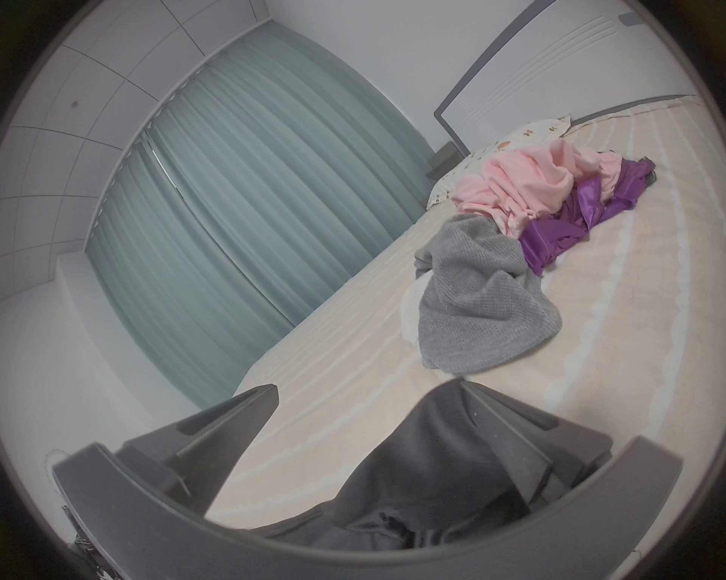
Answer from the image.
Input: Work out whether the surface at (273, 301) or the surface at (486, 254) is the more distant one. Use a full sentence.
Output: From the camera's viewpoint, the farther of the surface at (273, 301) and the surface at (486, 254) is the surface at (273, 301).
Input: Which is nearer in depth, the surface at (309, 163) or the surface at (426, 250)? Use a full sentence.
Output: Looking at the surface at (309, 163) and the surface at (426, 250), what sits nearer the lens is the surface at (426, 250).
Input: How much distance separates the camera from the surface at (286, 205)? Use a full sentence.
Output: The estimated depth of the surface at (286, 205) from the camera is 49.0 inches.
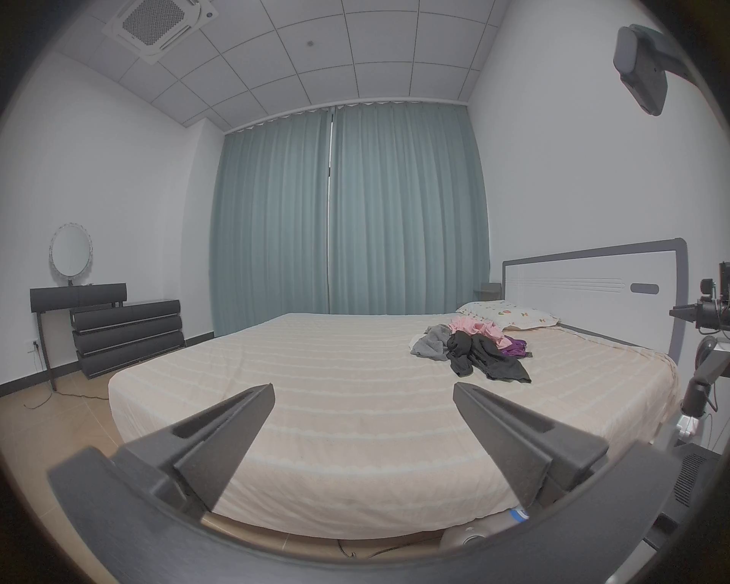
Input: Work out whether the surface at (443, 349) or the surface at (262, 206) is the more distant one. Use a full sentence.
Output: From the camera's viewpoint, the farther of the surface at (443, 349) and the surface at (262, 206) is the surface at (262, 206).
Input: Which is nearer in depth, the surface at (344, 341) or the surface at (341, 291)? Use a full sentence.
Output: Looking at the surface at (344, 341) and the surface at (341, 291), what sits nearer the lens is the surface at (344, 341).
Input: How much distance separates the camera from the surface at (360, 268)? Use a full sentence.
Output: The estimated depth of the surface at (360, 268) from the camera is 77.8 inches.
